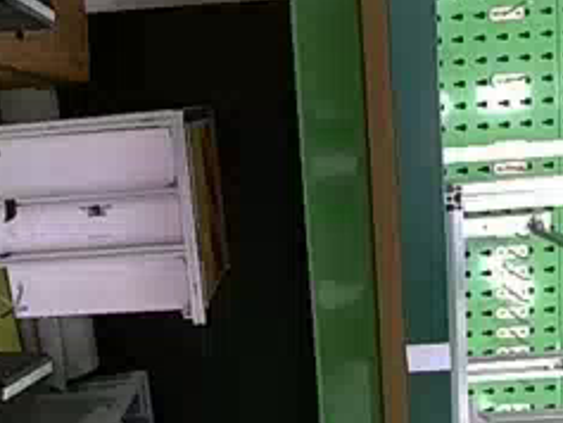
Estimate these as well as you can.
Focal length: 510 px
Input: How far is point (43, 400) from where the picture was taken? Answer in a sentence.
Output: Measured from the camera, point (43, 400) is 1.16 meters away.
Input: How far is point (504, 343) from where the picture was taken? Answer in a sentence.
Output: Measured from the camera, point (504, 343) is 1.26 meters away.
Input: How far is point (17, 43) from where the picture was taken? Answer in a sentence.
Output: Measured from the camera, point (17, 43) is 0.82 meters away.
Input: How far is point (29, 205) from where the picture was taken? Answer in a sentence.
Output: Measured from the camera, point (29, 205) is 0.87 meters away.
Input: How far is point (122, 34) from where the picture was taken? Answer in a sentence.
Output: Measured from the camera, point (122, 34) is 1.23 meters away.
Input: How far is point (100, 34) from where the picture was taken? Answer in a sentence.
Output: Measured from the camera, point (100, 34) is 1.24 meters away.
